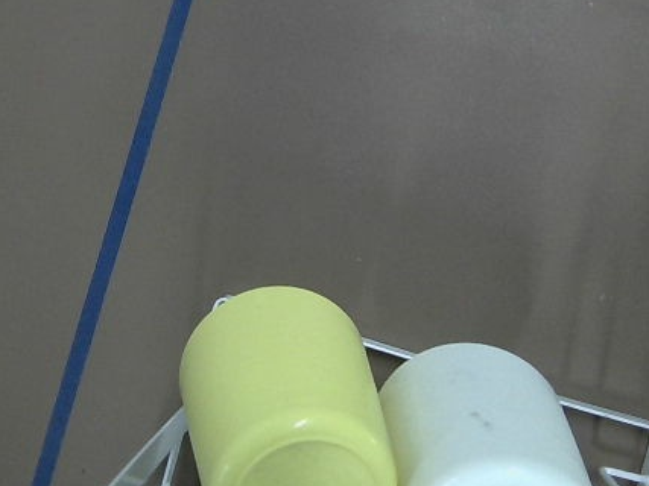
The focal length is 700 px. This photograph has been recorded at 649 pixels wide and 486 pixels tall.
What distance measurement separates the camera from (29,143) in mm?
371

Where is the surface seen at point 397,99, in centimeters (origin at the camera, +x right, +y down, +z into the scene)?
(3.7, -7.4, 36.0)

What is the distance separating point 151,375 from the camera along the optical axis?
1.215 feet

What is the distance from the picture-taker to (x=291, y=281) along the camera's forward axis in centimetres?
36.5

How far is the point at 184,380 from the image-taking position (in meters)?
0.26

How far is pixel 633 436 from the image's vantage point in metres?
0.36

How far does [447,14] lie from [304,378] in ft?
0.73

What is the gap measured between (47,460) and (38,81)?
0.20 m

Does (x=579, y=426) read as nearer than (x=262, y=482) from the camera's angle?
No

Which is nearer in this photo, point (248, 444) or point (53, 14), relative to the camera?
point (248, 444)

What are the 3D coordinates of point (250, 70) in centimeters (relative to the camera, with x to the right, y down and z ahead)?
(-3.9, -9.0, 36.4)

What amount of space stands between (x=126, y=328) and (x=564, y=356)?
225 mm

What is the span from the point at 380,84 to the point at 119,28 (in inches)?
5.60

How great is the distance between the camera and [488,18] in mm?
356

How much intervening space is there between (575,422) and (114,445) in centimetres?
23.7

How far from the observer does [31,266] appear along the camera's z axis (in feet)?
1.22

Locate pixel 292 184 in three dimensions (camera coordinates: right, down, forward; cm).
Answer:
(-1.7, -3.0, 36.4)

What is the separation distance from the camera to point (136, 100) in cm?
36.7

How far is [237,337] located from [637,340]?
21.7 cm

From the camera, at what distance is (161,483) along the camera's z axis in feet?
1.20

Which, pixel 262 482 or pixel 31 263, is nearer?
pixel 262 482
